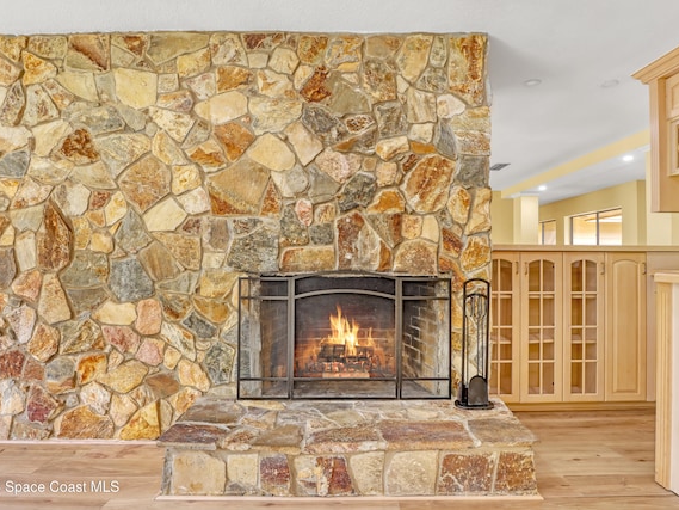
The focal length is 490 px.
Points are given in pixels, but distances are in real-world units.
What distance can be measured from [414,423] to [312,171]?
4.72 ft

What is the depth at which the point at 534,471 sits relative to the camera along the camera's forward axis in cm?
220

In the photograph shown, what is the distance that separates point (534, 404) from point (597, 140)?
9.91 feet

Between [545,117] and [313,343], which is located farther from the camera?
[545,117]

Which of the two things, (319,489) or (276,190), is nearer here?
(319,489)

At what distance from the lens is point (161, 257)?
2.76 m

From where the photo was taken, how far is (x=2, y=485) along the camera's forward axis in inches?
90.0

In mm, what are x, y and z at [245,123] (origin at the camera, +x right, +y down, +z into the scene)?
(-538, -748, 2777)

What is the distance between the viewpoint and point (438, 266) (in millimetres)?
2737

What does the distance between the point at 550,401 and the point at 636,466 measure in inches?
35.2

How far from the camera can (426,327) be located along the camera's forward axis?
297 centimetres

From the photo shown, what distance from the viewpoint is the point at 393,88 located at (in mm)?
2764

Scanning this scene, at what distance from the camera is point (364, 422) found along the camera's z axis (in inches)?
93.4

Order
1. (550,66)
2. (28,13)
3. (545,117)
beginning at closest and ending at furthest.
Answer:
(28,13) → (550,66) → (545,117)

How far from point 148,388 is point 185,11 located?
208cm

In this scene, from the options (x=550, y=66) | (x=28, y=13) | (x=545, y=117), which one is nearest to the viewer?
(x=28, y=13)

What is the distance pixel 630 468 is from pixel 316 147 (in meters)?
2.39

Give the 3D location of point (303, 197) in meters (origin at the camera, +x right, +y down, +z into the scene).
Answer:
(-0.20, -0.32, 2.74)

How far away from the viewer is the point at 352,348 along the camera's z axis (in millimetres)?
3016

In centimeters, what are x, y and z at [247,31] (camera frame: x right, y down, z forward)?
(-52, -127, 277)

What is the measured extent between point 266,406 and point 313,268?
0.78 meters

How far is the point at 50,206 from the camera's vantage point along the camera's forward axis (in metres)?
2.78

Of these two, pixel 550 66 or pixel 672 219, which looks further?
pixel 672 219
